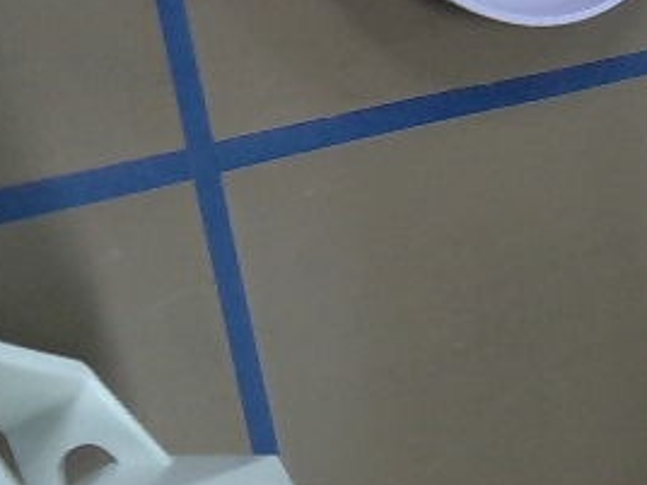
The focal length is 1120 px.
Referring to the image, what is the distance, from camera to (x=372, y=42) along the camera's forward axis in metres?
0.397

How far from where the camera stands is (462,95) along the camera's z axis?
42.0cm

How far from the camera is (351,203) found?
39.1 centimetres

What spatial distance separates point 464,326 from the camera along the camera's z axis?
1.376 ft

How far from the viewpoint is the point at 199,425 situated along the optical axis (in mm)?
357

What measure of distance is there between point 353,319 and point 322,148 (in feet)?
0.198

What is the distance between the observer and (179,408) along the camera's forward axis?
1.158 ft

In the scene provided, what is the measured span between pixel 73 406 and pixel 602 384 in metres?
0.278

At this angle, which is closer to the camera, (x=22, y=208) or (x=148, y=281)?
(x=22, y=208)

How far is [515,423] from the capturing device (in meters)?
0.433

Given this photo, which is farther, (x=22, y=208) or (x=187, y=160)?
(x=187, y=160)

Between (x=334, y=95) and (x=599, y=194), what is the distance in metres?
0.135

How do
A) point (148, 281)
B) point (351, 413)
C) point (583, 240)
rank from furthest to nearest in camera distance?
1. point (583, 240)
2. point (351, 413)
3. point (148, 281)

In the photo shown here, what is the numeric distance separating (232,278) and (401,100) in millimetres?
93

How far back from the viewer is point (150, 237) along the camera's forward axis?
349 mm

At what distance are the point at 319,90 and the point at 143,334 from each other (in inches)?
4.09

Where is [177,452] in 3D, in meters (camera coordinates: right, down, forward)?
(-0.047, 0.067, 0.352)

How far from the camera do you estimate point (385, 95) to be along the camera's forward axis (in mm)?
400

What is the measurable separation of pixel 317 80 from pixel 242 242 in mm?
62

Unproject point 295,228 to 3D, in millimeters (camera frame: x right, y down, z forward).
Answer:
(-9, -5, 379)

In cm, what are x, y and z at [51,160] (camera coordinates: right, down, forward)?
(-8.0, -2.4, 33.1)

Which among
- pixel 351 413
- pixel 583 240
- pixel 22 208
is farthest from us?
pixel 583 240

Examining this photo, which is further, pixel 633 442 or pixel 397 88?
pixel 633 442
